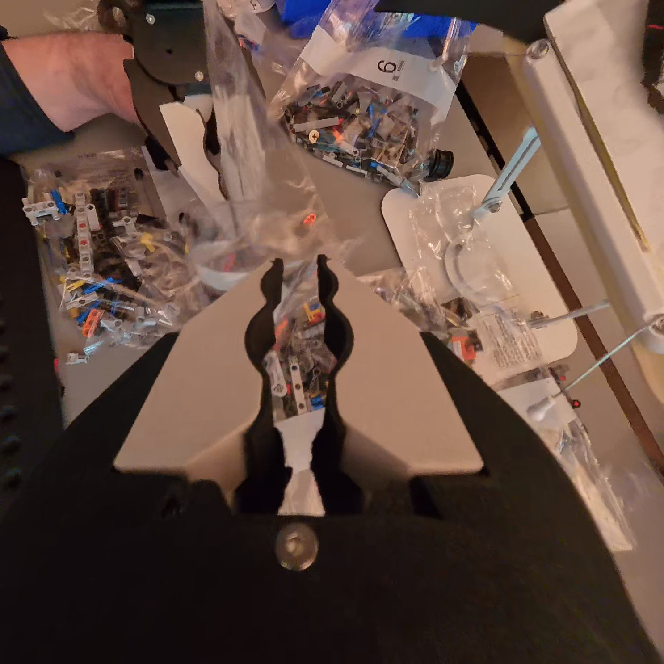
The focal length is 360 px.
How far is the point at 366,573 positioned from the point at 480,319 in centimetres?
35.1

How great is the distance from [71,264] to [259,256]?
18.7 cm

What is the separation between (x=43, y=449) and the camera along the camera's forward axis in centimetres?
24.2

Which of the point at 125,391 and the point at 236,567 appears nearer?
the point at 236,567

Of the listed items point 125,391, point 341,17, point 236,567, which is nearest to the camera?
point 236,567

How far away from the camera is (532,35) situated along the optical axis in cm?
24.8

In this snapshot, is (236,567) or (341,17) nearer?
(236,567)

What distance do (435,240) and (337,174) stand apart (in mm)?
129

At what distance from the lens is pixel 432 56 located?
364 millimetres

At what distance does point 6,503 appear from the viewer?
230mm

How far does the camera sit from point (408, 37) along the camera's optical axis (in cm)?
38.3

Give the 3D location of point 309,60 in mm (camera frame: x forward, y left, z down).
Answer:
(368, 28, -305)

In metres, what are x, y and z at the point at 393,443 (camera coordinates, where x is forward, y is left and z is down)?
(0.071, -0.011, 0.020)

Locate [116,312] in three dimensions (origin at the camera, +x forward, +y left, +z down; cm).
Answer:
(28.6, 18.4, -1.9)

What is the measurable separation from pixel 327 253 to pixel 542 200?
29.8 centimetres

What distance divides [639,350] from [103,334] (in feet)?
1.220

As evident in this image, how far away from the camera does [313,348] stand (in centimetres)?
31.5

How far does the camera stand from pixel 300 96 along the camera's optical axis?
1.226ft

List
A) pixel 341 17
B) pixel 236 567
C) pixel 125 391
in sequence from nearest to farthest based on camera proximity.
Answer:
pixel 236 567 → pixel 125 391 → pixel 341 17

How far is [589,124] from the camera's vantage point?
0.226 meters

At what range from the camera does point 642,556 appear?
0.382 metres

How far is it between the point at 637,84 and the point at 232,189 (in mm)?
252
